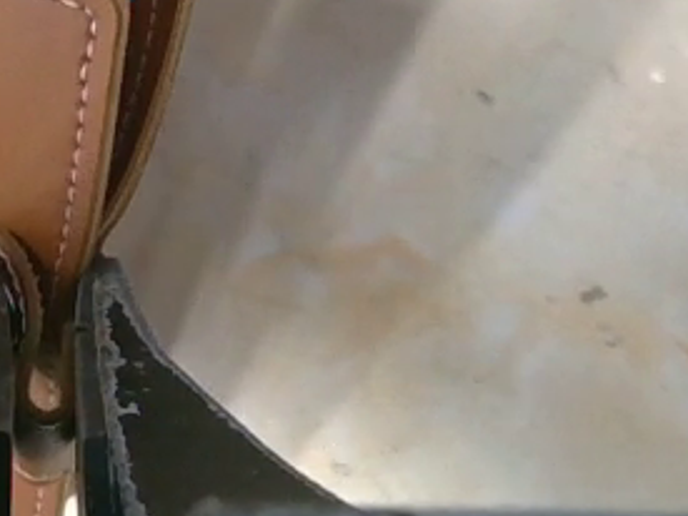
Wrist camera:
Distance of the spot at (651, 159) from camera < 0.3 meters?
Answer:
yes
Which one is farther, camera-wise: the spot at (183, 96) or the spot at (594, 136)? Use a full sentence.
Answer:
Measured from the camera, the farther of the spot at (183, 96) and the spot at (594, 136) is the spot at (183, 96).
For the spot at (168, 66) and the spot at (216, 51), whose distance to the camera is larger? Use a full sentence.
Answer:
Of the two, the spot at (168, 66) and the spot at (216, 51), the farther is the spot at (216, 51).
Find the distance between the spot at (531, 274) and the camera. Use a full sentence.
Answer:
Seen from the camera, the spot at (531, 274) lies at a depth of 0.153 meters.
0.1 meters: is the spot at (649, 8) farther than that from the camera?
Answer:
yes
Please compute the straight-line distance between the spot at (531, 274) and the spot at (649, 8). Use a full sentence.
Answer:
The distance separating the spot at (531, 274) and the spot at (649, 8) is roughly 0.037 meters.
